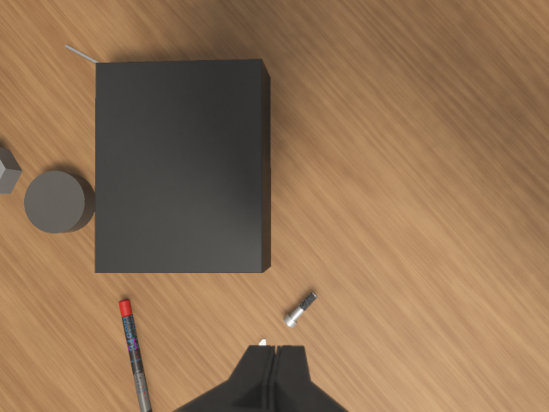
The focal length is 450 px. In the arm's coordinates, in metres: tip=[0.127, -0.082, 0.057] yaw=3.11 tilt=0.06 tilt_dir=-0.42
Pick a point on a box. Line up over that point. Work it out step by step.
Box: at (183, 166)
Where the gripper would land: (304, 294)
Gap right in the image ≈ -0.074 m
Gap up in the image ≈ 0.083 m
Image right, in the arm's axes = (cos(yaw), sin(yaw)) = (cos(3.11), sin(3.11)) = (-1.000, 0.032)
Image up, in the arm's axes = (-sin(yaw), cos(yaw)) = (-0.032, -1.000)
Move = gap right × image right + gap up × image up = -0.074 × (-1.000, 0.032) + 0.083 × (-0.032, -1.000) = (0.071, -0.085) m
Target = tip + move = (0.127, -0.082) + (0.071, -0.085) = (0.198, -0.167) m
Length of the move = √(0.071² + (-0.085)²) = 0.111 m
Lined up to begin with (within 0.02 m)? 0.111 ≥ 0.02, so no
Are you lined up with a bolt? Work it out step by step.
Bolt: at (299, 310)
Where the gripper would land: (304, 294)
Gap right in the image ≈ -0.003 m
Gap up in the image ≈ -0.010 m
Image right, in the arm's axes = (cos(yaw), sin(yaw)) = (cos(3.11), sin(3.11)) = (-1.000, 0.032)
Image up, in the arm's axes = (-sin(yaw), cos(yaw)) = (-0.032, -1.000)
Move = gap right × image right + gap up × image up = -0.003 × (-1.000, 0.032) + (-0.010) × (-0.032, -1.000) = (0.003, 0.010) m
Target = tip + move = (0.127, -0.082) + (0.003, 0.010) = (0.130, -0.072) m
Length of the move = √(0.003² + 0.010²) = 0.010 m
Lined up (within 0.02 m)? 0.010 < 0.02, so yes
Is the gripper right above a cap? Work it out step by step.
Cap: at (59, 202)
Where the gripper would land: (304, 294)
Gap right in the image ≈ -0.166 m
Gap up in the image ≈ 0.062 m
Image right, in the arm's axes = (cos(yaw), sin(yaw)) = (cos(3.11), sin(3.11)) = (-1.000, 0.032)
Image up, in the arm's axes = (-sin(yaw), cos(yaw)) = (-0.032, -1.000)
Move = gap right × image right + gap up × image up = -0.166 × (-1.000, 0.032) + 0.062 × (-0.032, -1.000) = (0.164, -0.067) m
Target = tip + move = (0.127, -0.082) + (0.164, -0.067) = (0.291, -0.149) m
Length of the move = √(0.164² + (-0.067)²) = 0.177 m
Lined up (within 0.02 m)? 0.177 ≥ 0.02, so no
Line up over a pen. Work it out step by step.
Pen: at (135, 355)
Where the gripper would land: (304, 294)
Gap right in the image ≈ -0.116 m
Gap up in the image ≈ -0.043 m
Image right, in the arm's axes = (cos(yaw), sin(yaw)) = (cos(3.11), sin(3.11)) = (-1.000, 0.032)
Image up, in the arm's axes = (-sin(yaw), cos(yaw)) = (-0.032, -1.000)
Move = gap right × image right + gap up × image up = -0.116 × (-1.000, 0.032) + (-0.043) × (-0.032, -1.000) = (0.117, 0.039) m
Target = tip + move = (0.127, -0.082) + (0.117, 0.039) = (0.244, -0.043) m
Length of the move = √(0.117² + 0.039²) = 0.123 m
Lined up to begin with (within 0.02 m)? 0.123 ≥ 0.02, so no
